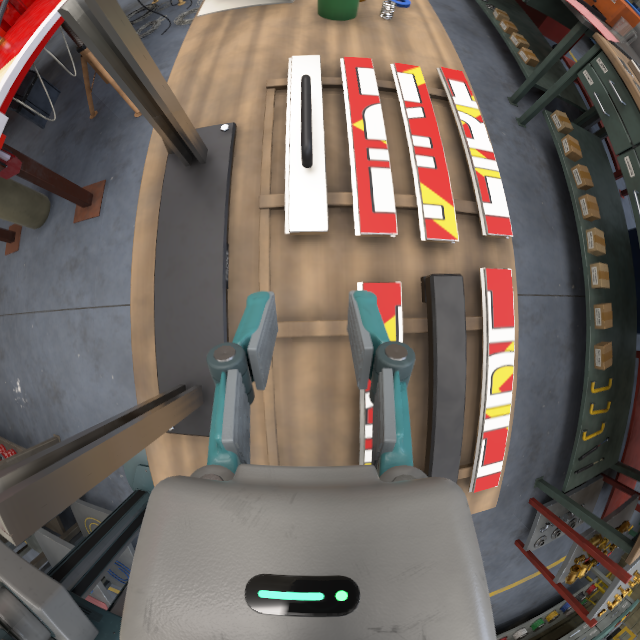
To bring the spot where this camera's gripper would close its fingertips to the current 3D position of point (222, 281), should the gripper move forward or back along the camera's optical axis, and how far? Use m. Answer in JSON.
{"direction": "forward", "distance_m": 0.152}

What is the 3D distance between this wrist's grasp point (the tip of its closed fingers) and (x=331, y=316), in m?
0.17

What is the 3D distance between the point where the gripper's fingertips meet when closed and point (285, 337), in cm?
16.9

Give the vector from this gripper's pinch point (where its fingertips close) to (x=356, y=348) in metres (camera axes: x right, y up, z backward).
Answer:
(0.019, -0.008, 0.016)

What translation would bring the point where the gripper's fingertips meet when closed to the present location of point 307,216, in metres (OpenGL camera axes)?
(-0.009, 0.109, -0.143)

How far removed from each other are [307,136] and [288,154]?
0.04 meters

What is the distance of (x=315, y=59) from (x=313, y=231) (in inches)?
10.54

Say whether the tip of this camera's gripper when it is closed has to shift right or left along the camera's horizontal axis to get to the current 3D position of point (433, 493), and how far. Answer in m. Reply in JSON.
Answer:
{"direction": "right", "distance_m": 0.027}

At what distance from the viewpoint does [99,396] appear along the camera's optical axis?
114.1 cm

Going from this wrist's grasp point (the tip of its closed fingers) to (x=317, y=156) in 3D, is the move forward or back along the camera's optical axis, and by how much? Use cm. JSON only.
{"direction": "forward", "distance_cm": 14.4}

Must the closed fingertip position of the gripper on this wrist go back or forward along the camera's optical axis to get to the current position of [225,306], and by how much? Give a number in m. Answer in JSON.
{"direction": "forward", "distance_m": 0.154}

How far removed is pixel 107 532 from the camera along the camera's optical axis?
1.903 feet

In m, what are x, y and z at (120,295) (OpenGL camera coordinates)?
(-0.955, 0.117, -1.144)

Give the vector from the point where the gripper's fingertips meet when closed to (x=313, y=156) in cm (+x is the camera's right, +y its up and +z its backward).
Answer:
(-0.3, 18.2, -14.3)

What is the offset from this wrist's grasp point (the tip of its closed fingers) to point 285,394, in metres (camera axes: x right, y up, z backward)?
(-0.033, -0.077, -0.165)

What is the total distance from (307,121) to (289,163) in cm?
5.1

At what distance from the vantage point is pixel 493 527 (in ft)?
3.88

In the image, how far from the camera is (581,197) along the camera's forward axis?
94.1cm

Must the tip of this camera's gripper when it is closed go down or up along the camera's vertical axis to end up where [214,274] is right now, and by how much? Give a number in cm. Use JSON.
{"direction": "up", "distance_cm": 5.2}

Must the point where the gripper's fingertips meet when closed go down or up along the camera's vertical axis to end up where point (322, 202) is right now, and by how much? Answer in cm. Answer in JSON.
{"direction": "up", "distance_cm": 12.5}
